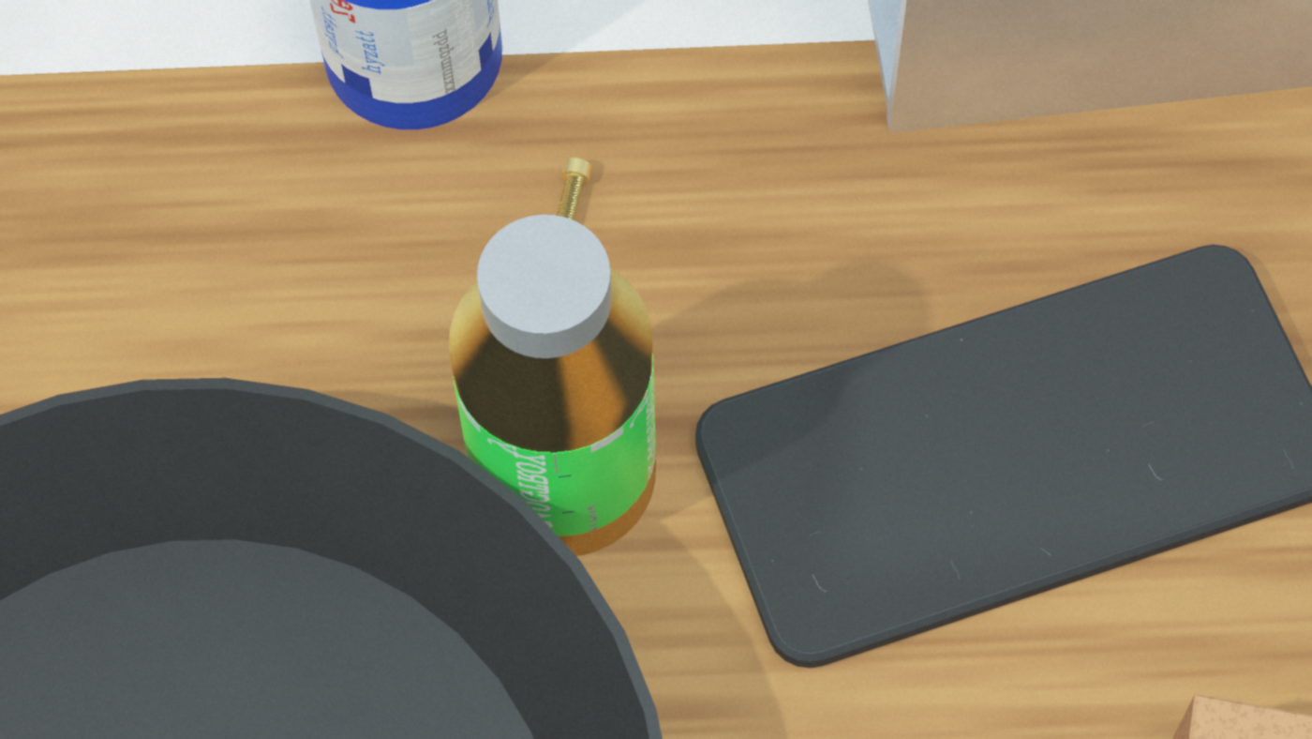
Any idea how far the phone at (x=1010, y=454) is from point (x=624, y=267) in meters? Around 0.117m.
What's the range from the camera to the bottle at (x=559, y=380) in meters? Around 0.652m.
Let me know the depth of point (x=446, y=584). Measure in meters. Around 0.715m.
How far does the camera sit from point (x=624, y=267) in meters? Around 0.768m.
Let me know the depth of the phone at (x=1010, y=454). Measure in meters. Around 0.735m.
